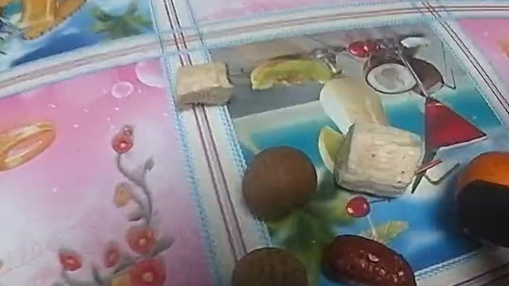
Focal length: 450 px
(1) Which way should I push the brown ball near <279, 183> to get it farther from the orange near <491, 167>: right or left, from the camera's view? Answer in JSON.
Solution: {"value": "left"}
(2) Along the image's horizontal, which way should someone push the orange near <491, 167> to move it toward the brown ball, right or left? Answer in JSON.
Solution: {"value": "left"}
